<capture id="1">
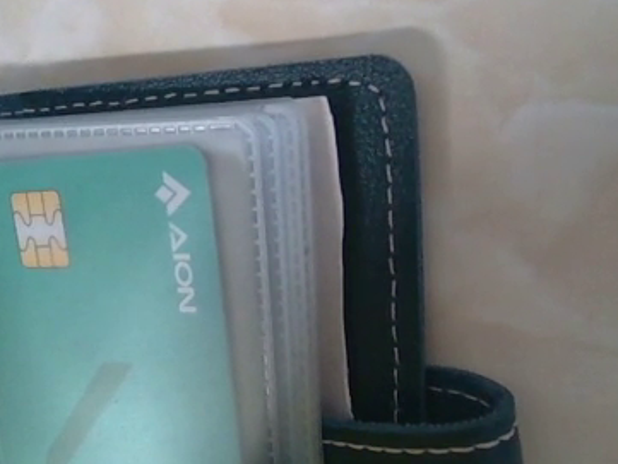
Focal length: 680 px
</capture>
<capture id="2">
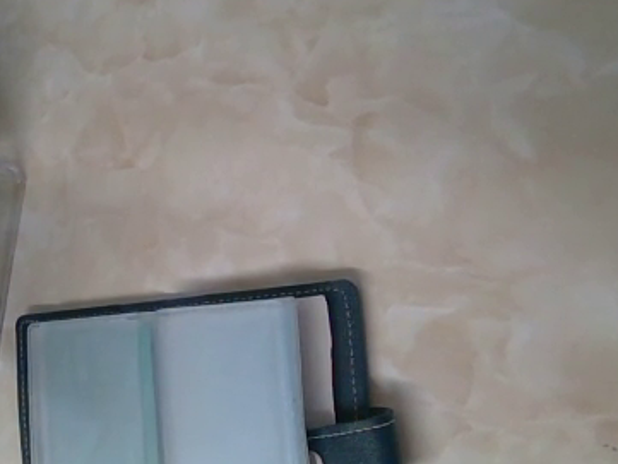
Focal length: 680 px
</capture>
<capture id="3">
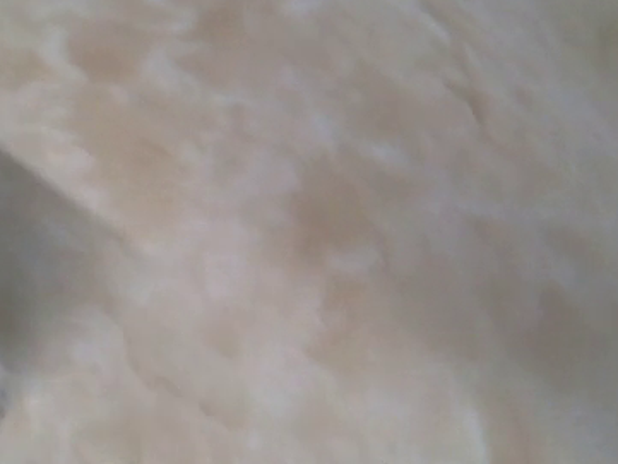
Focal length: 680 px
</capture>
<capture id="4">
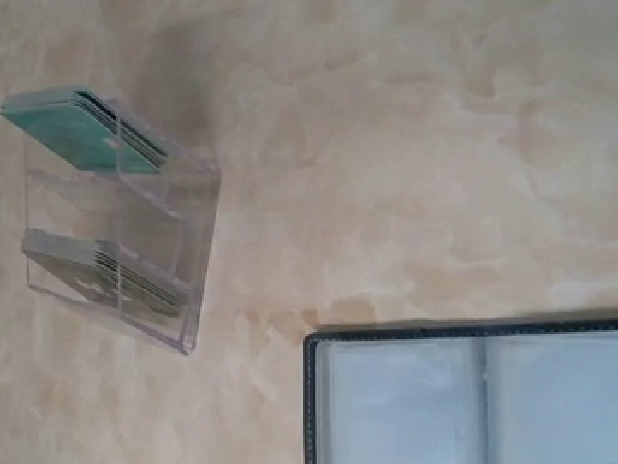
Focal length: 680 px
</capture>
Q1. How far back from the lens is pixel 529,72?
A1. 24 cm

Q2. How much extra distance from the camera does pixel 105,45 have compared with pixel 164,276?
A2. 11 cm

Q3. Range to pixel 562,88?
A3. 23 cm

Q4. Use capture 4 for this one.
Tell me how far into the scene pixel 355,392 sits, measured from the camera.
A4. 26 cm

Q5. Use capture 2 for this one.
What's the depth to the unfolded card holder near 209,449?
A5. 22 cm

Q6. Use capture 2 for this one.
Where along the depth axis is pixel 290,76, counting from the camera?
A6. 24 cm

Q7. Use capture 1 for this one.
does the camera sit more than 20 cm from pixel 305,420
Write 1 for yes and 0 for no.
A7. 0

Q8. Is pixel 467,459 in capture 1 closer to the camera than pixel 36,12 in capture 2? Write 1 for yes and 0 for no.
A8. 1

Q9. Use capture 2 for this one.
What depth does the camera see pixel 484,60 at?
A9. 21 cm

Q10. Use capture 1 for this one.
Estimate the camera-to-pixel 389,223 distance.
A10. 8 cm

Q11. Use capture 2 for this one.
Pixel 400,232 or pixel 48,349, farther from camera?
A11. Pixel 48,349

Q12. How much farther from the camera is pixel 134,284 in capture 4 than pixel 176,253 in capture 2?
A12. 7 cm

